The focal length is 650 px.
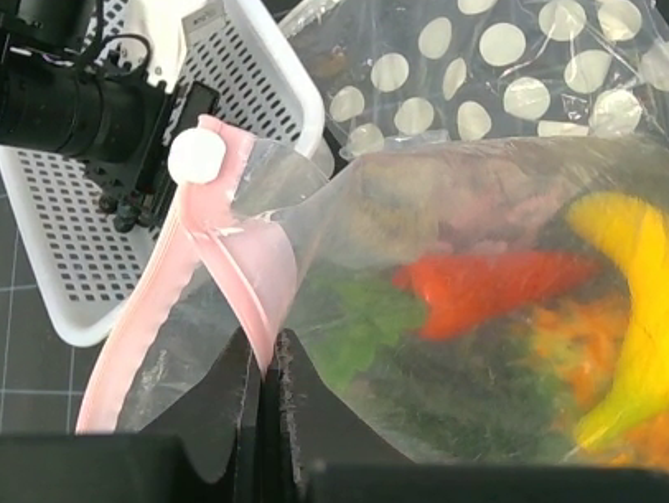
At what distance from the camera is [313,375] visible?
0.111m

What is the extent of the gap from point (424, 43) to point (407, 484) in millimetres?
477

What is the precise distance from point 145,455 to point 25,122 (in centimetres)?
36.6

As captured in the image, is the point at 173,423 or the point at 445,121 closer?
the point at 173,423

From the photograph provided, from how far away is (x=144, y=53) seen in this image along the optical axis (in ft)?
1.378

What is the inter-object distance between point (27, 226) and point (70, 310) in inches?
3.50

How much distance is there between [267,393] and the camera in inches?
4.12

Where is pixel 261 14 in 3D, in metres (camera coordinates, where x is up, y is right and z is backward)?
(0.157, -0.049, -0.428)

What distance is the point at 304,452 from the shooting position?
0.251ft

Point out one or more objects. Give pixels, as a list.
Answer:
- yellow banana (659,297)
- red pepper (490,287)
- orange pineapple (579,338)

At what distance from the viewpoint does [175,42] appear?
41.1 cm

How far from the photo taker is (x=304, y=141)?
1.292ft

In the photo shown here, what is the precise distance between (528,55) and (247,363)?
0.384m

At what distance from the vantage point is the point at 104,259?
1.745 ft

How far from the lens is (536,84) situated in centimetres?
43.2

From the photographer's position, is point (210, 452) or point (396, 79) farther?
point (396, 79)

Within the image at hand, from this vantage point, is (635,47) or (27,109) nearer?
(27,109)

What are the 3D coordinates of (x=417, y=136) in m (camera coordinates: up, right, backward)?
(0.081, 0.058, -0.465)
